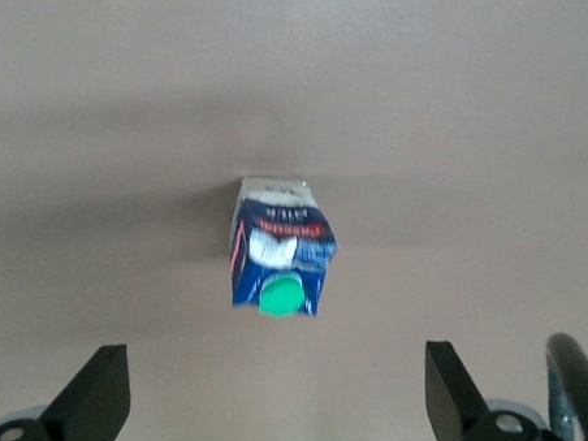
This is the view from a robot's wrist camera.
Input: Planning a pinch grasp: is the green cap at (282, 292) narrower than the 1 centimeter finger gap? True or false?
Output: False
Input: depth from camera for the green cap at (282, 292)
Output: Approximately 370 millimeters
